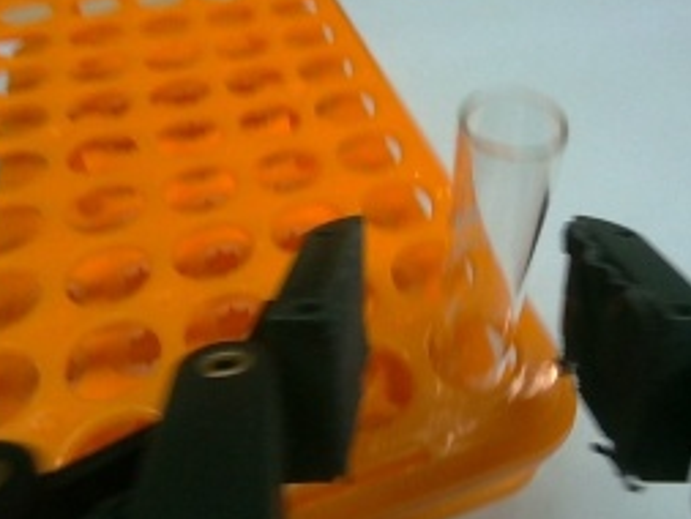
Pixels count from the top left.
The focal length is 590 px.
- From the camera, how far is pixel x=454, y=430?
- About 0.108 meters.
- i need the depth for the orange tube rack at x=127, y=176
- Looks like 0.158 meters.
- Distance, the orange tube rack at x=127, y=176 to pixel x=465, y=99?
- It's about 0.156 meters.
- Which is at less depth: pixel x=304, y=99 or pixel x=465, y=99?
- Pixel x=304, y=99, by the look of it.
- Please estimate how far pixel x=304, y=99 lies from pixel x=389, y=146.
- About 0.033 meters, straight-line.
